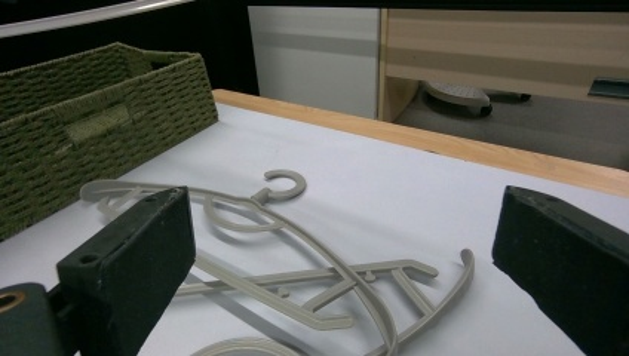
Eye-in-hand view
Input: i need the depth for the spot at pixel (583, 146)
(Unit: centimetres)
Output: The depth of the spot at pixel (583, 146) is 146.9 centimetres.
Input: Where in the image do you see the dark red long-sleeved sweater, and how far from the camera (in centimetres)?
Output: I can't answer that: there isn't a dark red long-sleeved sweater in the photo.
Input: Which of the spot at pixel (117, 198) and the spot at pixel (580, 269) is at the front, depth-wise?
Output: Measured from the camera, the closer of the spot at pixel (117, 198) and the spot at pixel (580, 269) is the spot at pixel (580, 269).
